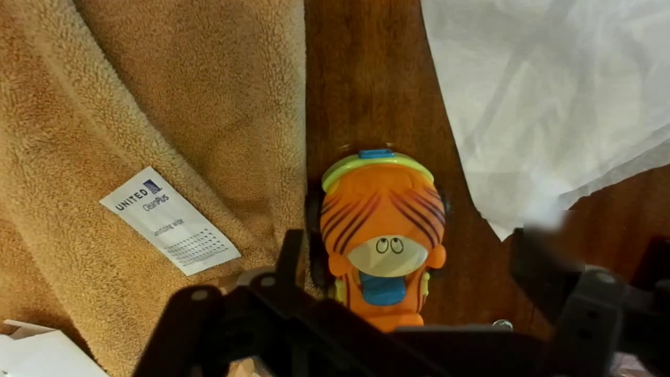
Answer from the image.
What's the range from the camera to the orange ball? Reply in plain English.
I can't spot any orange ball.
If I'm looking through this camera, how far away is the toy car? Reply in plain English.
Its depth is about 21.7 cm.
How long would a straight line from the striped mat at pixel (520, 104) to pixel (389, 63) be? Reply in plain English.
This image doesn't seem to have a striped mat in it.
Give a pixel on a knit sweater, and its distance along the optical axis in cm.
I don't see any knit sweater in this image.
